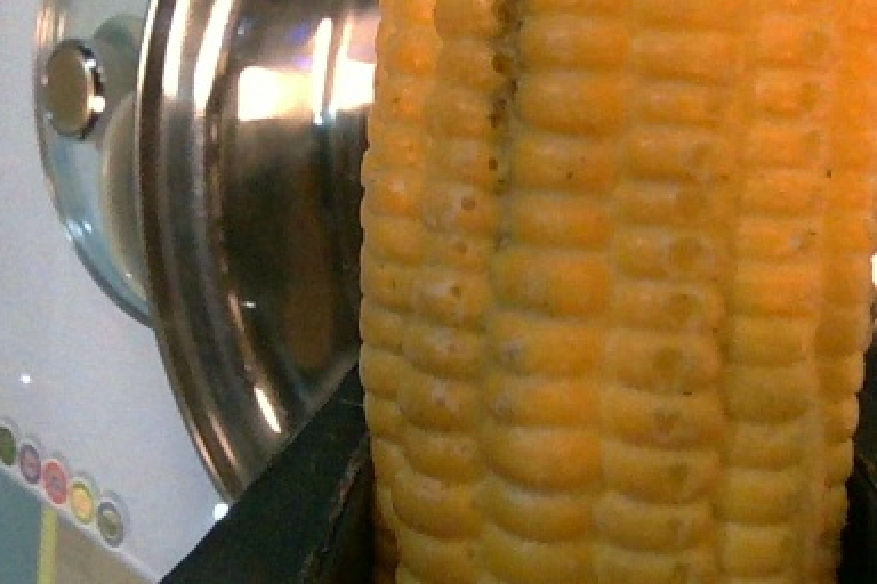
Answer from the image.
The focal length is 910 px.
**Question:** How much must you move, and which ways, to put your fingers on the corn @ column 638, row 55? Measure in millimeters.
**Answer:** Roughly 1 millimeter right, 42 millimeters up and 14 millimeters back.

